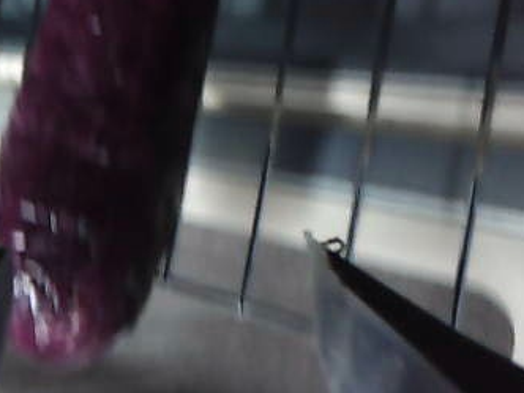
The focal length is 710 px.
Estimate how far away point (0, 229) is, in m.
0.157
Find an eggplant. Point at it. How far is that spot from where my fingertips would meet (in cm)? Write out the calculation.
Where the fingertips would meet: pixel (166, 265), depth ≈ 13.4 cm
Eggplant: pixel (100, 164), depth ≈ 15.5 cm
Ahead = object depth - fingertip depth = 15.5 - 13.4 = 2.1 cm
Right of the fingertips ≈ -1.5 cm
Down from the fingertips ≈ -1.8 cm
Straight-line distance = √(ahead² + right² + down²) = √(2.1² + (-1.5)² + (-1.8)²) = 3.1 cm
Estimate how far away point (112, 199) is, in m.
0.155
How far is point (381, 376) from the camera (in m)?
0.104
